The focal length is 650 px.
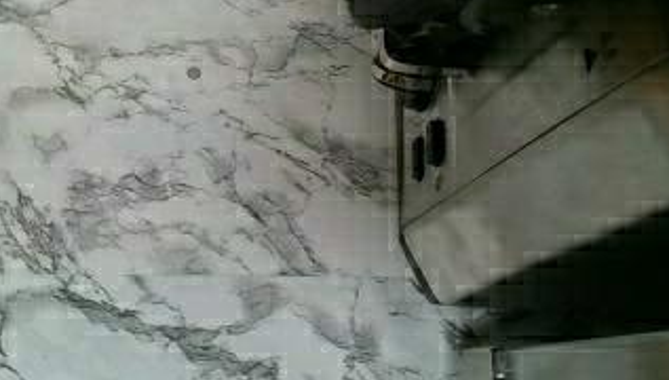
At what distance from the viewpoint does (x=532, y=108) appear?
163 millimetres

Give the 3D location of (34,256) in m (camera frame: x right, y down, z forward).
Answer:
(-0.110, 0.024, 0.237)

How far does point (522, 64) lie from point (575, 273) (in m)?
0.07

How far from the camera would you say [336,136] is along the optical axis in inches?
11.01

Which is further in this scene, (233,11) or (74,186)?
(233,11)

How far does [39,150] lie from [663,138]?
8.40 inches

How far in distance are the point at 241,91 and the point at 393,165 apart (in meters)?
0.07

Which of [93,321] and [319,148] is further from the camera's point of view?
[319,148]

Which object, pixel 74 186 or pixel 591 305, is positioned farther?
pixel 591 305

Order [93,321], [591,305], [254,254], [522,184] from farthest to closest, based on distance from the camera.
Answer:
[591,305] → [254,254] → [93,321] → [522,184]

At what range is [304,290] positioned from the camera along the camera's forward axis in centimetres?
25.7

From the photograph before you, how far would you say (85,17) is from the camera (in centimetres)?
26.8

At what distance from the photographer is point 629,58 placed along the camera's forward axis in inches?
5.22

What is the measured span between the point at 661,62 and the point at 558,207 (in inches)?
1.79

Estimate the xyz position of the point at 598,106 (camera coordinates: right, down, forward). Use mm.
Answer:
(56, -18, 141)

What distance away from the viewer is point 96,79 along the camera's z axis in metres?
0.26

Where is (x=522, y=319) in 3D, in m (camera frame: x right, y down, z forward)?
(0.077, 0.053, 0.274)

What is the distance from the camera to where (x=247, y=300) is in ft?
0.82

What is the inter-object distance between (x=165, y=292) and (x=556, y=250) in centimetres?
14.3

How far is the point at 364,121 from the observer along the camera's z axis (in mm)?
284

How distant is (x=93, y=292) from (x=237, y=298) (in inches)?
2.08

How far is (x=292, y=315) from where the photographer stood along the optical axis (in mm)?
253

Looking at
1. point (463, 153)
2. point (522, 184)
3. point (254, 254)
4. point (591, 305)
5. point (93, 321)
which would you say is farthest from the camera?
point (591, 305)
